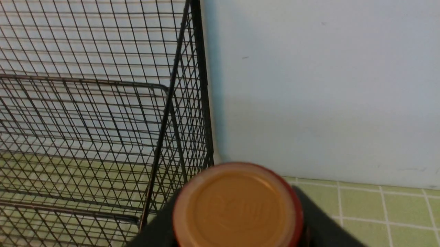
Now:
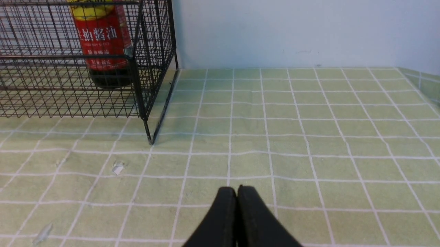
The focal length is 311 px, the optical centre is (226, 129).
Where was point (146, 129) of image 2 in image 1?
out of view
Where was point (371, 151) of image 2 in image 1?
out of view
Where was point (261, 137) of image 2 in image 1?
out of view
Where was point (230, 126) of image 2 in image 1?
out of view
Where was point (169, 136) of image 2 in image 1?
out of view
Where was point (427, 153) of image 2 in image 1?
out of view
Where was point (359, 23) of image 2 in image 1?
out of view
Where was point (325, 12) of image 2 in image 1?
out of view
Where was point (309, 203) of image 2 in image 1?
out of view
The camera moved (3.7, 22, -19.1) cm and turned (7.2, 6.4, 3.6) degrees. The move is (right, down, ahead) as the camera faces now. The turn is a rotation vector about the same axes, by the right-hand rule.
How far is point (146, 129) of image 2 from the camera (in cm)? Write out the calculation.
Match in image 1: out of view, so can't triangulate
Depth ≈ 37.4 cm
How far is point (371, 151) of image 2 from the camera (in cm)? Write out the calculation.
Match in image 1: out of view, so can't triangulate
Depth ≈ 37.4 cm
